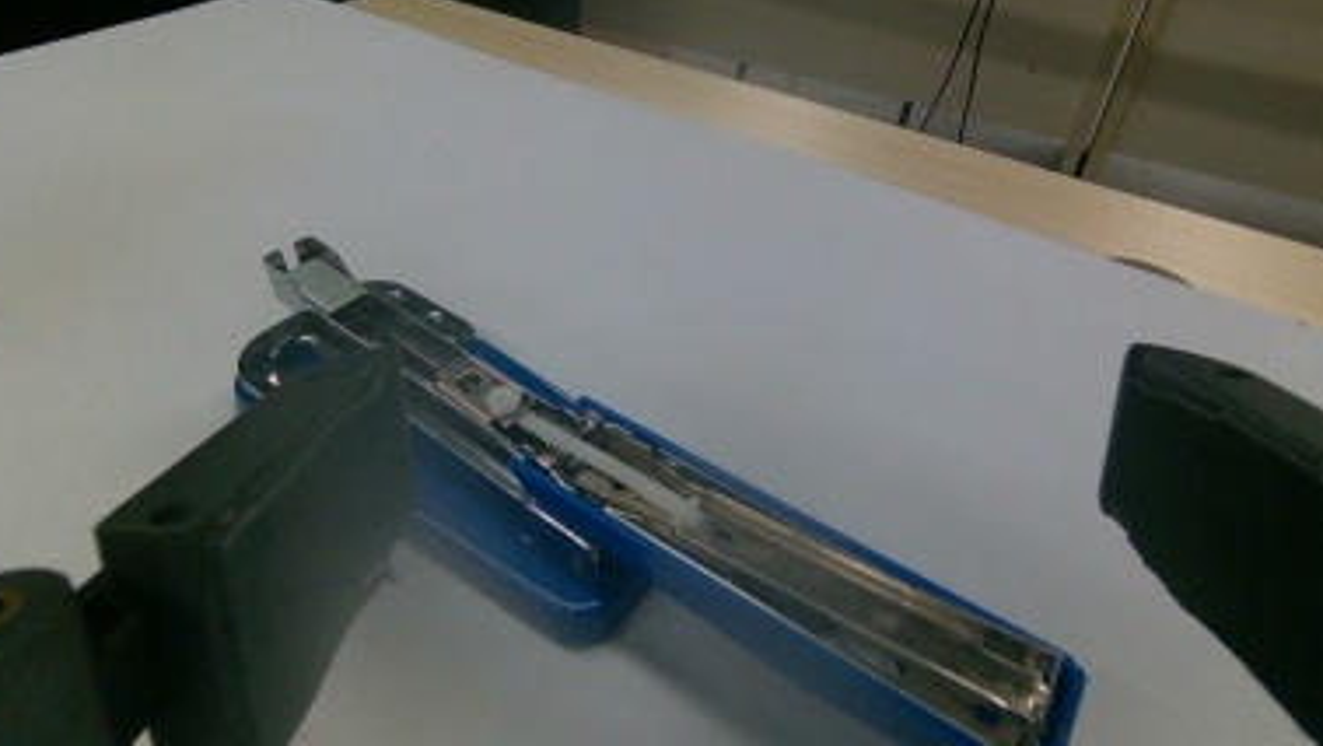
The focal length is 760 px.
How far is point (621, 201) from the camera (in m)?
0.307
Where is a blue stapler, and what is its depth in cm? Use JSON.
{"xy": [579, 513], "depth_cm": 15.8}
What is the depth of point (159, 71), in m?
0.393
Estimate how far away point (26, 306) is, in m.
0.246
